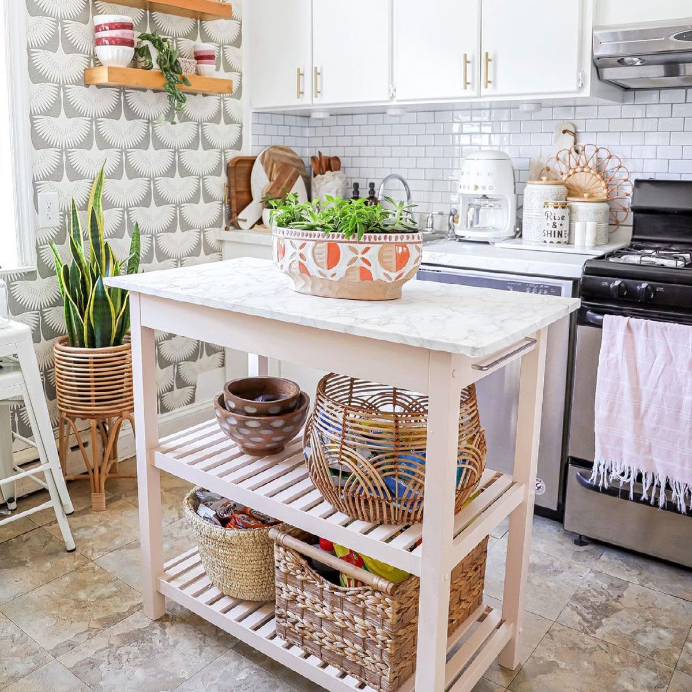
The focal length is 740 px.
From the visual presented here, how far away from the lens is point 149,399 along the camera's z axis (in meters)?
2.06

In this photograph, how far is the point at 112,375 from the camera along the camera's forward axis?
2834mm

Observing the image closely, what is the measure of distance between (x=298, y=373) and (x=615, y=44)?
1918 millimetres

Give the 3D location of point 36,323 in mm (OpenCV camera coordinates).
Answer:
(-1233, -88, 2949)

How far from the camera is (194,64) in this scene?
3.26 metres

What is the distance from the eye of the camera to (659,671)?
203 cm

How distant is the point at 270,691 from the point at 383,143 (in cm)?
266

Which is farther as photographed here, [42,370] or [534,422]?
[42,370]

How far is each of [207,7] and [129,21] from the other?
44 centimetres

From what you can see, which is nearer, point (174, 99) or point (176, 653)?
point (176, 653)

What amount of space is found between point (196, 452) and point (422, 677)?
0.87 meters

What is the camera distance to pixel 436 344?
1404 millimetres

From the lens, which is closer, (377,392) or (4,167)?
(377,392)

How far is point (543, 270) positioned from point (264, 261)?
1.03 meters

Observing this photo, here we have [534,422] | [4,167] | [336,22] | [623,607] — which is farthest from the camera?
[336,22]

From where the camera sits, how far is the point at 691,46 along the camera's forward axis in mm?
2473

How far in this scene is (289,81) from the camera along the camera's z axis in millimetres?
3492

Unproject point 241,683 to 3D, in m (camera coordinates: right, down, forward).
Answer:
(-0.27, 0.89, 1.96)

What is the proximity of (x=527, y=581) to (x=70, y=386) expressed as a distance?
5.89 feet

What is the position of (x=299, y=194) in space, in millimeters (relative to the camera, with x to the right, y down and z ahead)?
(-241, -779, 3801)

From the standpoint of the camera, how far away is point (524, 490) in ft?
6.29

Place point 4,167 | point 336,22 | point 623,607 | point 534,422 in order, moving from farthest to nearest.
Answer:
1. point 336,22
2. point 4,167
3. point 623,607
4. point 534,422

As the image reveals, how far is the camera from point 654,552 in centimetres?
256
